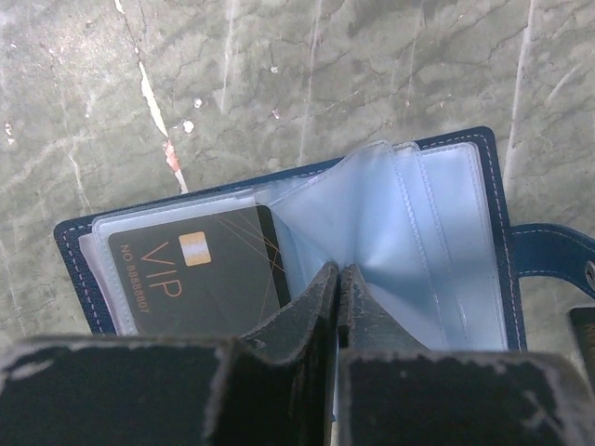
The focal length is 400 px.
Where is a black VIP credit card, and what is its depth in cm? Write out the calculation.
Pixel: (199, 264)
Edges: (124, 294), (282, 262)
Apparent span = √((282 − 124)² + (294 − 262)²) = 161 px
Physical span ≈ 5.4 cm
Distance from the camera = focal length × physical span / apparent span = 400 × 5.4 / 161 = 13.4 cm
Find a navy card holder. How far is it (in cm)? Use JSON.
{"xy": [393, 211], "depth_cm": 14.3}
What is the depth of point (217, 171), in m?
0.144
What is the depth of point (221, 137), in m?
0.142
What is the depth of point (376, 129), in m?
0.147
